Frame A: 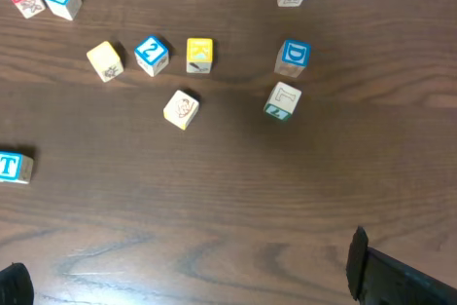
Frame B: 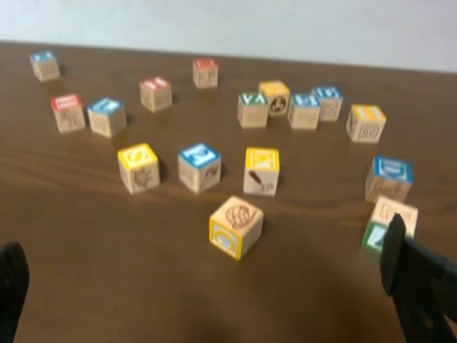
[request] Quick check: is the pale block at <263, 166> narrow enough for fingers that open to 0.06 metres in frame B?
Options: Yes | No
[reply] Yes
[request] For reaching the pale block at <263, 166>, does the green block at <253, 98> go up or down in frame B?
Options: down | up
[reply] down
